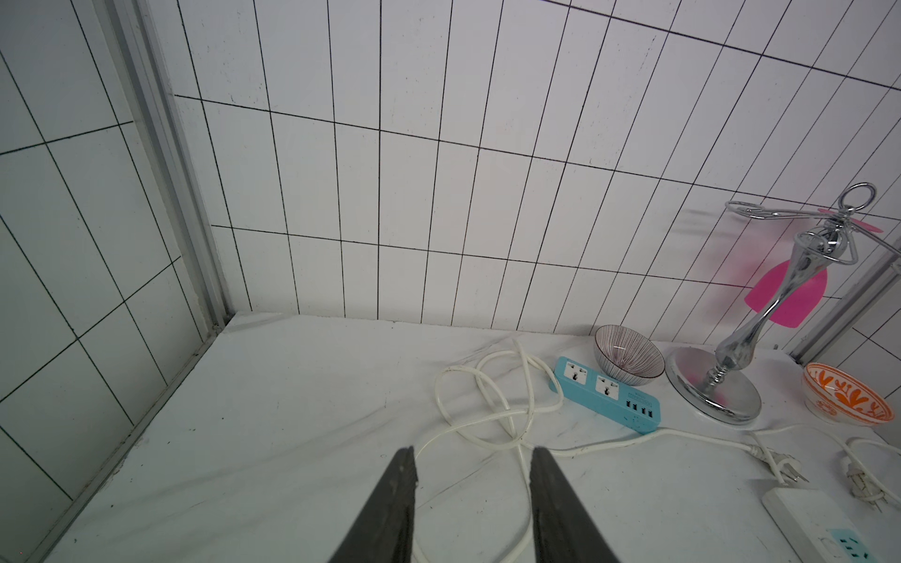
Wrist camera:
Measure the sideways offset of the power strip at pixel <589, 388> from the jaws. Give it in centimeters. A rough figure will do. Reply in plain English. The lateral offset of the power strip at pixel <589, 388> from the gripper fingertips is 18 cm right.
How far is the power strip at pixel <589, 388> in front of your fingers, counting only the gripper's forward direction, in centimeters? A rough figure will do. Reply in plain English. Looking down the gripper's axis, the fingertips are behind the power strip at pixel <589, 388> by 29 cm.
